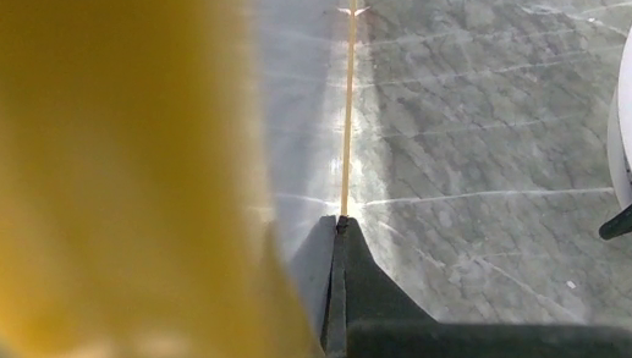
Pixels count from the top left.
I want to know how far pixel (582, 280) is from the camera.
a: 21.9 in
b: 10.5 in
c: 45.9 in
=> b: 10.5 in
Does pixel (510, 43) or pixel (287, 37) sit farther from the camera?
a: pixel (510, 43)
b: pixel (287, 37)
=> a: pixel (510, 43)
Tell me the distance between the camera and pixel (516, 304).
a: 44.6 in
b: 10.9 in
c: 22.0 in
d: 90.2 in
=> b: 10.9 in
